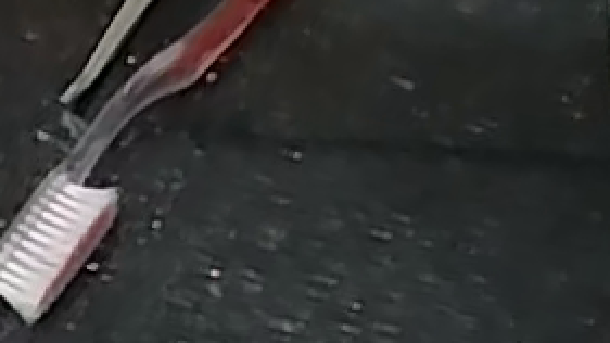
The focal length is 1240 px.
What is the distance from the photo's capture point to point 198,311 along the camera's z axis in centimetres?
30.2

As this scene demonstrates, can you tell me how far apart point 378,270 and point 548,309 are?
4.2 centimetres

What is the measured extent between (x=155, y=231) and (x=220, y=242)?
0.017 m

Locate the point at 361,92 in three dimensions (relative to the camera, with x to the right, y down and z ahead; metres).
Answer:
(0.016, -0.022, 0.341)

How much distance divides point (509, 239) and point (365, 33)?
0.076 metres

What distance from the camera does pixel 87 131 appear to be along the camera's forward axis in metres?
0.330

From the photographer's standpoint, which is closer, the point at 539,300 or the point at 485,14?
the point at 539,300

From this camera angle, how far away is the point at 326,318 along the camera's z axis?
0.302 meters

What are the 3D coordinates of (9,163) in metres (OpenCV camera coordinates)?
(-0.078, -0.002, 0.328)

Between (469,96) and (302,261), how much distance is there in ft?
0.231

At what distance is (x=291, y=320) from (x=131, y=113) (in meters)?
0.075

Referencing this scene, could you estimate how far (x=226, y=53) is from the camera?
1.142 ft

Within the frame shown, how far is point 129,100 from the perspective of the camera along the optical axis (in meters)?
0.334

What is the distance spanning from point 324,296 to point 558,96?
9.0cm

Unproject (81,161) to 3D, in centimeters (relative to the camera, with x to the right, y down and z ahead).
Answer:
(-5.9, -0.3, 32.4)

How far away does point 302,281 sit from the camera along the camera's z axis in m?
0.307

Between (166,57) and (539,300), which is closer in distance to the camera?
(539,300)

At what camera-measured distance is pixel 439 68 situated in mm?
347

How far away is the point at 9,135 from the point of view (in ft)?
1.092

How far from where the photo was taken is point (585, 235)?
31.6cm

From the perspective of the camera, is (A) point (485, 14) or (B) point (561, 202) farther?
(A) point (485, 14)
